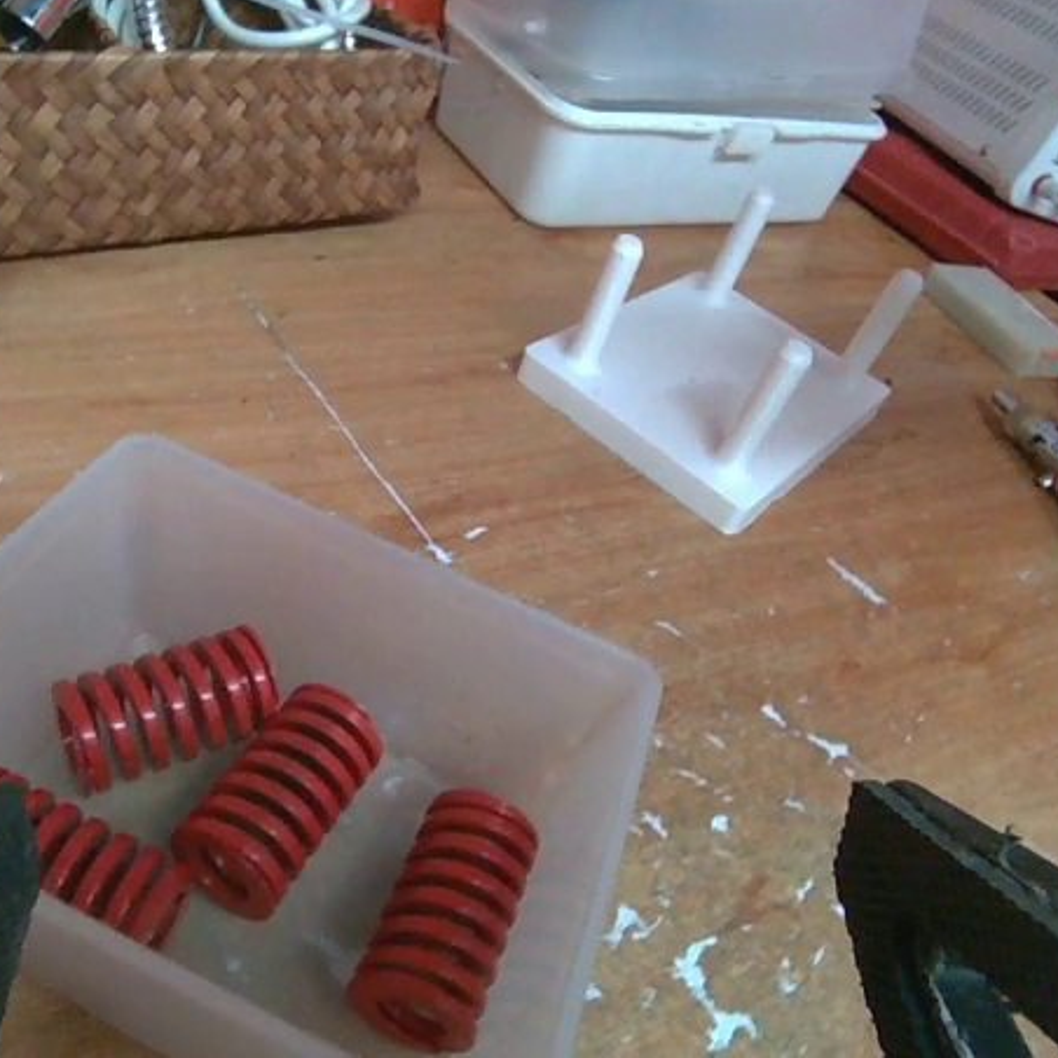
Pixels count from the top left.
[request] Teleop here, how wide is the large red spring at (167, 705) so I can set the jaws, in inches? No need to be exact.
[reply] About 1 in
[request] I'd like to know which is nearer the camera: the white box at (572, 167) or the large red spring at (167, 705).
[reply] The large red spring
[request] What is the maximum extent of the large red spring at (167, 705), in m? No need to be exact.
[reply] About 0.05 m
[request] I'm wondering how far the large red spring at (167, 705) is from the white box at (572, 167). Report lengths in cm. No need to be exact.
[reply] About 38 cm
